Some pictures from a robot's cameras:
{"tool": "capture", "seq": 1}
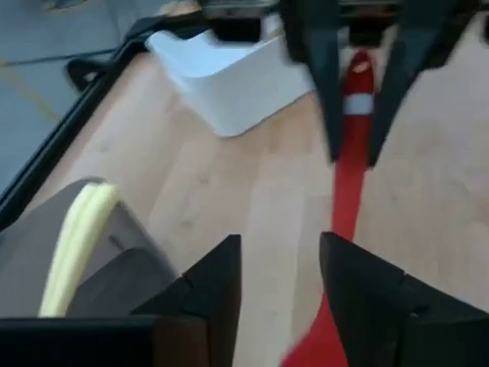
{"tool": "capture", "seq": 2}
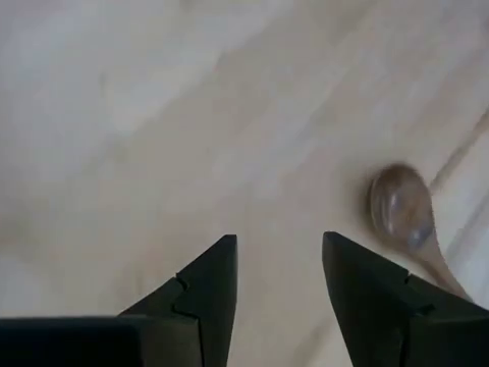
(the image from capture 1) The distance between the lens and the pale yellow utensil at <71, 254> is 20 centimeters.
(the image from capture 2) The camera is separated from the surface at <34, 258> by 20 centimeters.
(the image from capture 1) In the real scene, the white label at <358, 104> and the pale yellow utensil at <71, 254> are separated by 18 centimeters, point to point.
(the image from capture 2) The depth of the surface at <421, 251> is 25 centimeters.
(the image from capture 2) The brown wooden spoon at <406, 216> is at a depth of 24 centimeters.
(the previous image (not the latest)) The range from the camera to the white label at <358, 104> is 14 centimeters.
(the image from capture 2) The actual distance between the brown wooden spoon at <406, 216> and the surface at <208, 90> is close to 17 centimeters.
